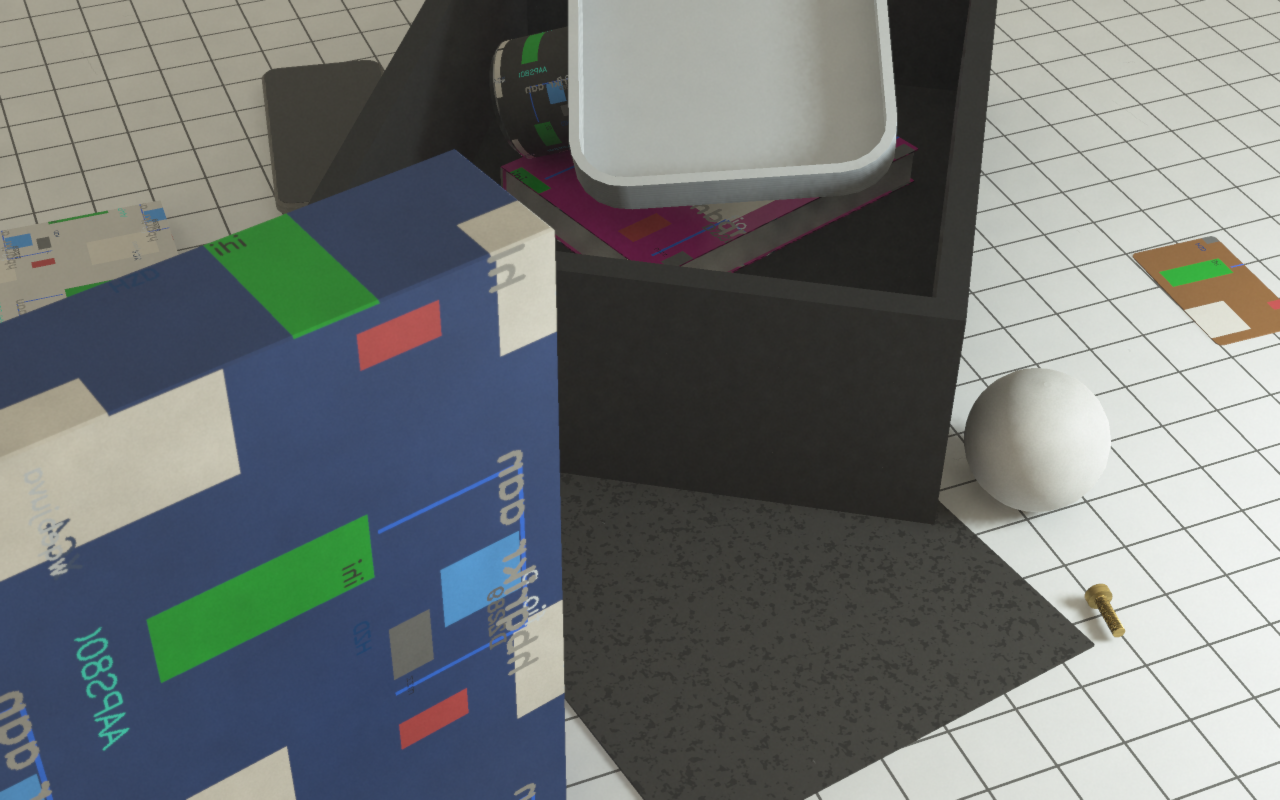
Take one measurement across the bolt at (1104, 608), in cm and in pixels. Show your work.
True size ≈ 2.6 cm
Edge pixels: (1093, 585), (1118, 636)
Size in the image = √((1118 - 1093)² + (636 - 585)²) = 57 px
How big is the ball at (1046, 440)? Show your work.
True size ≈ 6.5 cm
Edge pixels: (964, 440), (1110, 440)
Size in the image = 1110 - 964 = 146 px
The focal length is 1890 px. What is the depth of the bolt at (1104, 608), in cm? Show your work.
Distance from the camera = focal length · true size / size in the image = 1890 · 2.6 / 57 = 86.2 cm
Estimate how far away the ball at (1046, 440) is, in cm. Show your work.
Distance from the camera = focal length · true size / size in the image = 1890 · 6.5 / 146 = 84.1 cm
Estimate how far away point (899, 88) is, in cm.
116.8
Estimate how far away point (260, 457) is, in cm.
53.7
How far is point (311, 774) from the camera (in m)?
0.629
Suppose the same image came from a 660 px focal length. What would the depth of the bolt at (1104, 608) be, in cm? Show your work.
Distance from the camera = focal length · true size / size in the image = 660 · 2.6 / 57 = 30.1 cm
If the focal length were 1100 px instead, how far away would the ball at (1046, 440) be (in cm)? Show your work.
Distance from the camera = focal length · true size / size in the image = 1100 · 6.5 / 146 = 49.0 cm
